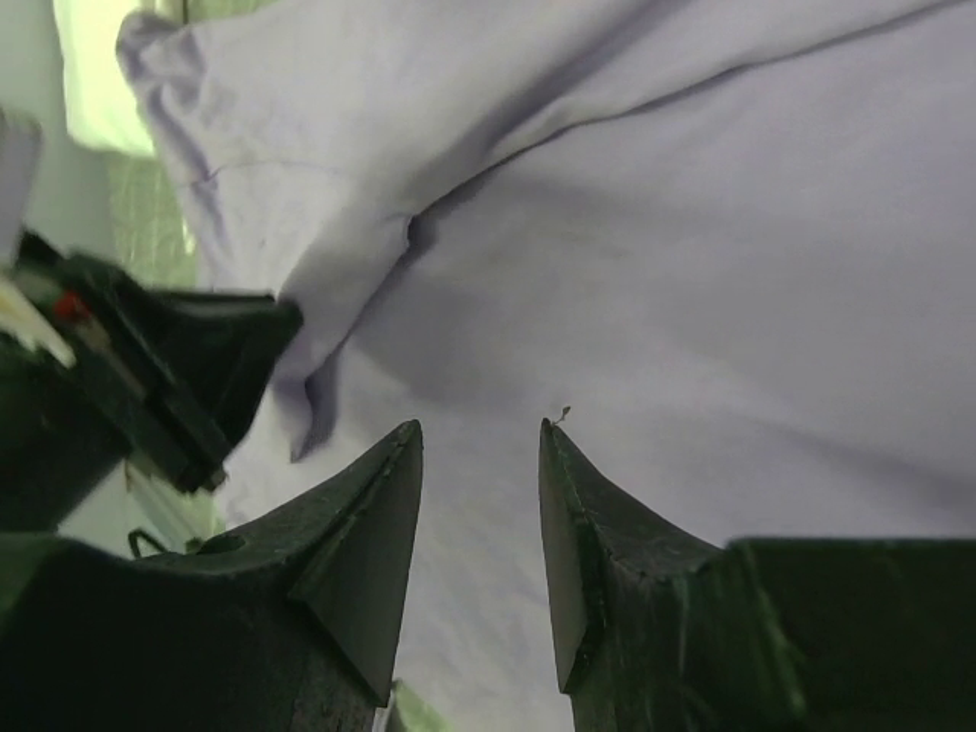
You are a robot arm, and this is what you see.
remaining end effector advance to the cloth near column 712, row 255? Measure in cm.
About 5.1 cm.

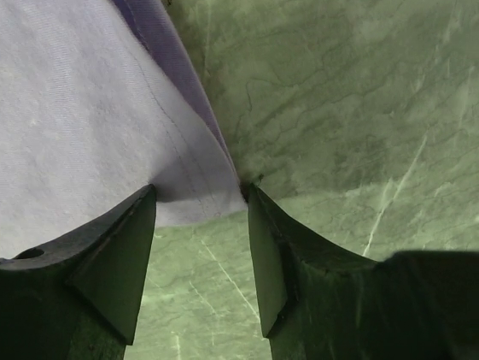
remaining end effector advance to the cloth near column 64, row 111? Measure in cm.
About 1.5 cm.

